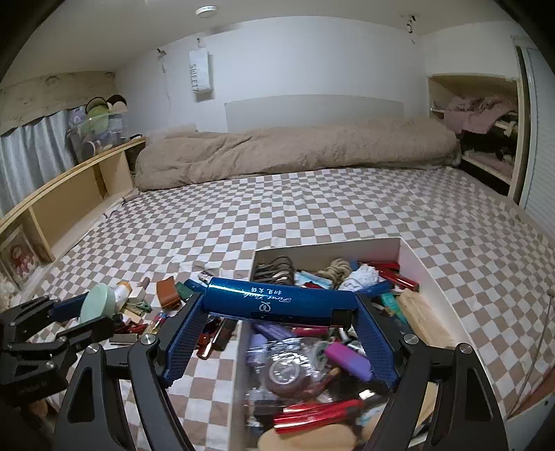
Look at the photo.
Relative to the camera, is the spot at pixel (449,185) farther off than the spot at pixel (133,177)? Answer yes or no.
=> no
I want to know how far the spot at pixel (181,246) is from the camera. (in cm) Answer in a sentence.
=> Looking through the camera, the spot at pixel (181,246) is about 59.4 cm away.
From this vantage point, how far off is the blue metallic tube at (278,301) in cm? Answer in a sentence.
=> The camera sees the blue metallic tube at (278,301) at a depth of 10.3 cm.
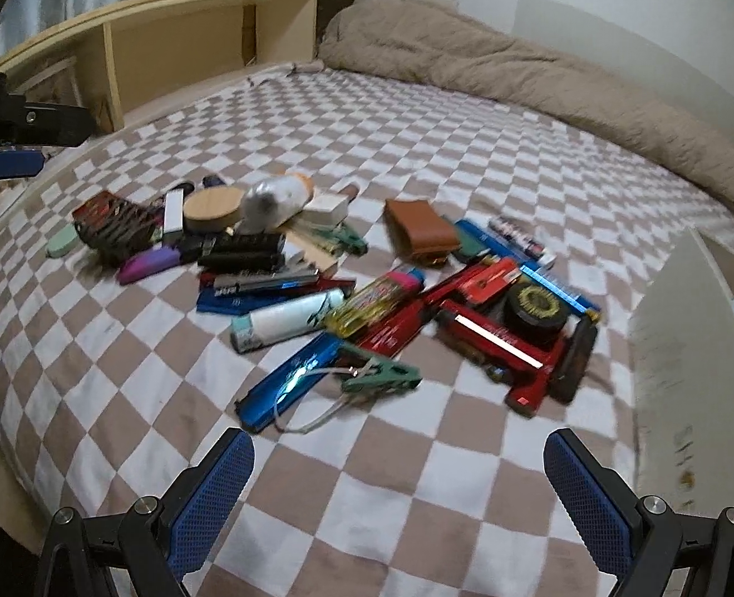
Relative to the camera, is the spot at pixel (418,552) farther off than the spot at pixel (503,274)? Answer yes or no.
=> no
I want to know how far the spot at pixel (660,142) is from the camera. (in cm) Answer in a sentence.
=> Looking through the camera, the spot at pixel (660,142) is about 59.7 cm away.
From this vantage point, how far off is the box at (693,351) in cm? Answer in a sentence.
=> The camera sees the box at (693,351) at a depth of 13.6 cm.
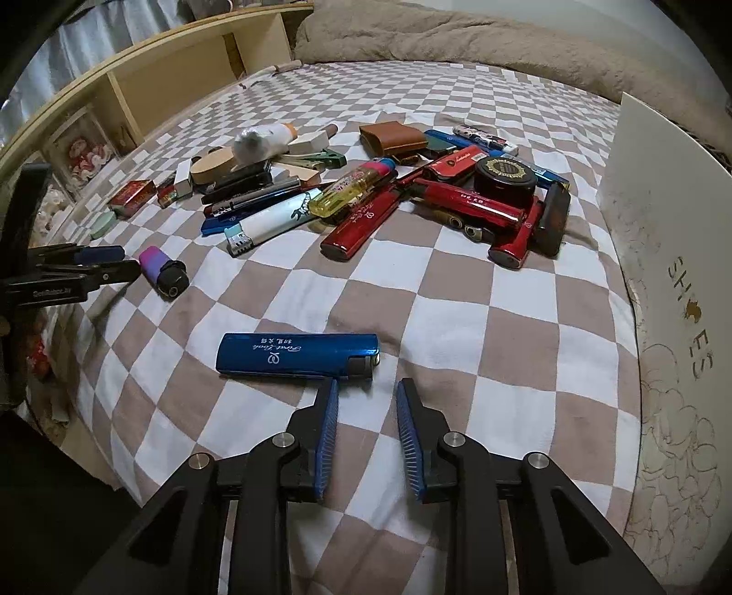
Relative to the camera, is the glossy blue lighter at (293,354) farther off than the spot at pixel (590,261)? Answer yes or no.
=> no
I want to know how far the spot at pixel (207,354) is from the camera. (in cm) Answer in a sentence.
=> Looking through the camera, the spot at pixel (207,354) is about 13.8 cm away.
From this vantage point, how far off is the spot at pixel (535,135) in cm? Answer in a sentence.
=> The camera sees the spot at pixel (535,135) at a depth of 25.8 cm.
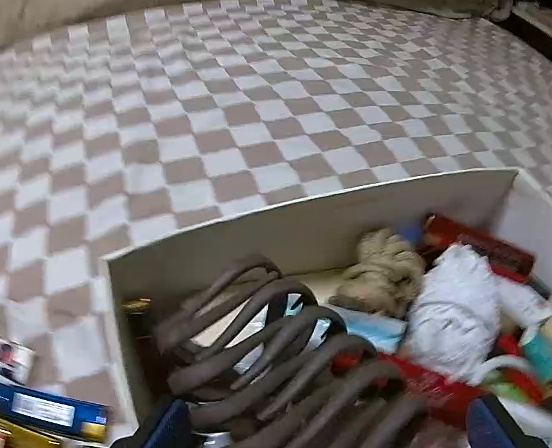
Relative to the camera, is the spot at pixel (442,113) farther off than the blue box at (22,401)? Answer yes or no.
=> yes
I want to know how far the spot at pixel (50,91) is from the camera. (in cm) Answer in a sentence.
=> Looking through the camera, the spot at pixel (50,91) is about 45.4 cm away.
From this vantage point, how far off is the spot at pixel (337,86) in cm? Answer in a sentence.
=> The camera sees the spot at pixel (337,86) at a depth of 49.3 cm.
